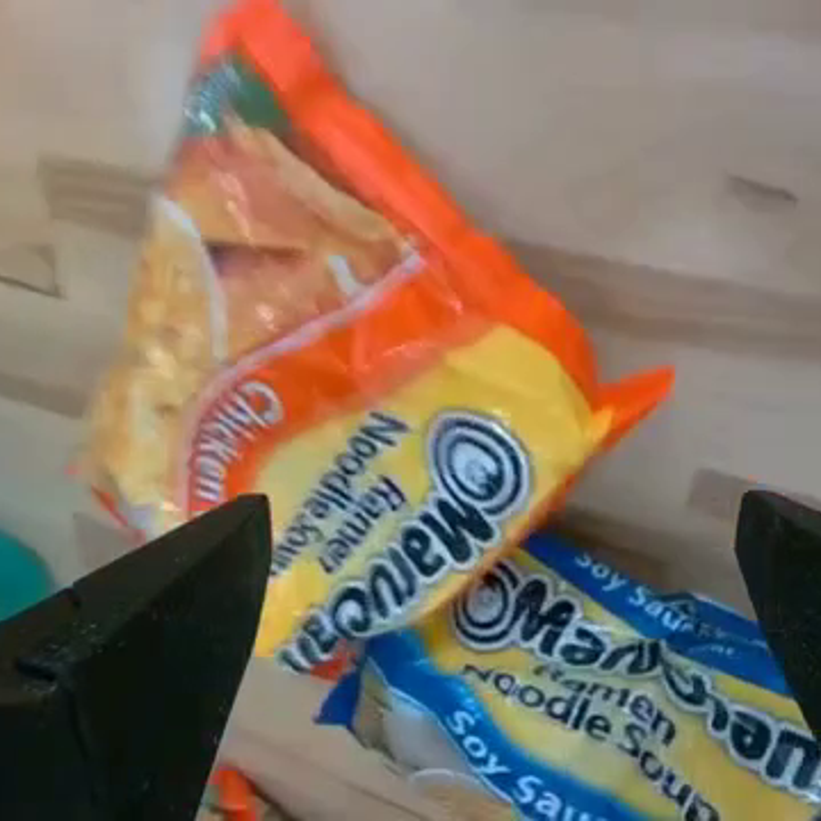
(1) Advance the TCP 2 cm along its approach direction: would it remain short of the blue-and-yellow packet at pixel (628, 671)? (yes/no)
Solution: yes
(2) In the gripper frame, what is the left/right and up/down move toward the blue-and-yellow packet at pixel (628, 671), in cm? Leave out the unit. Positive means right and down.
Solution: 3.0, 6.0
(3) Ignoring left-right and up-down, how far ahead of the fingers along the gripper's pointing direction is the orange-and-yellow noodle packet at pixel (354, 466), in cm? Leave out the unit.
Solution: 4.1
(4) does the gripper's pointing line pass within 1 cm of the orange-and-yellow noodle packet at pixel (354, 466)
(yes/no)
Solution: no
